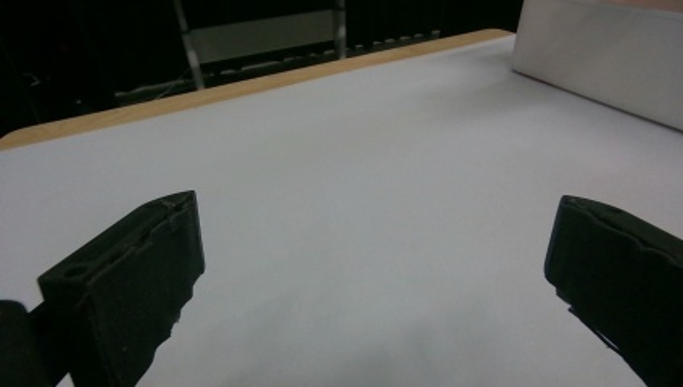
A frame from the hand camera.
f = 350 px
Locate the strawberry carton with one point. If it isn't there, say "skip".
skip

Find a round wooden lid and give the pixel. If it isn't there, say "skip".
skip

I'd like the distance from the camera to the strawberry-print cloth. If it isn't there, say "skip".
skip

